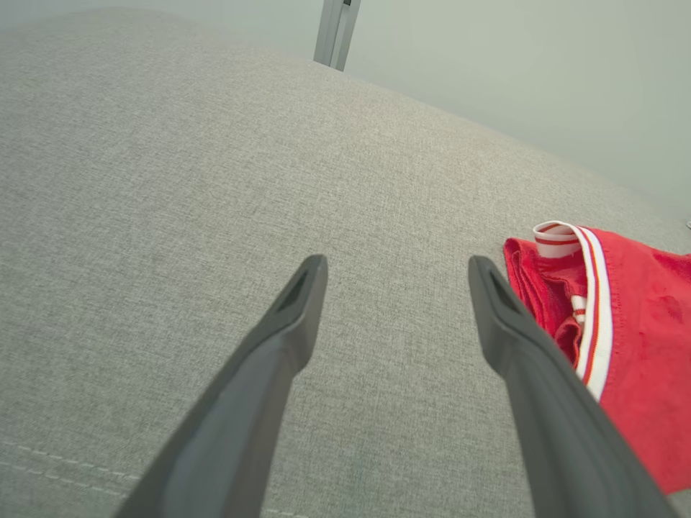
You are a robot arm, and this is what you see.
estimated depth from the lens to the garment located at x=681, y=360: 174 mm
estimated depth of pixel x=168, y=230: 195 mm
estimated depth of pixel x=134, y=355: 164 mm
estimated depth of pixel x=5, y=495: 142 mm
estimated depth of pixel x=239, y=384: 68 mm
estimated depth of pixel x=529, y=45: 607 mm
